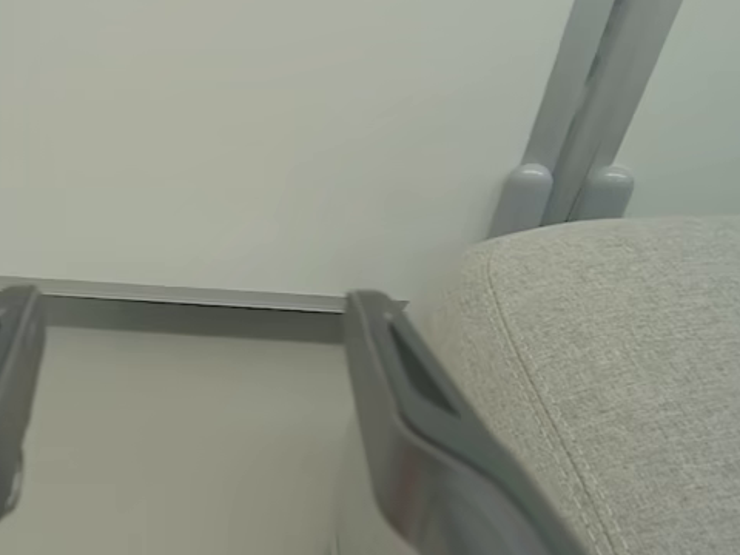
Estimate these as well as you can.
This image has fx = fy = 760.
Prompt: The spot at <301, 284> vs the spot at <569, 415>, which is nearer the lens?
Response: spot at <569, 415>

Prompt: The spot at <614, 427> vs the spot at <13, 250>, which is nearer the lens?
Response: spot at <614, 427>

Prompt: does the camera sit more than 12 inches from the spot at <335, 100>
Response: yes

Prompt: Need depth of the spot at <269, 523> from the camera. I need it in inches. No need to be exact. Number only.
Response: 24

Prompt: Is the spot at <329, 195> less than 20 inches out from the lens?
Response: no

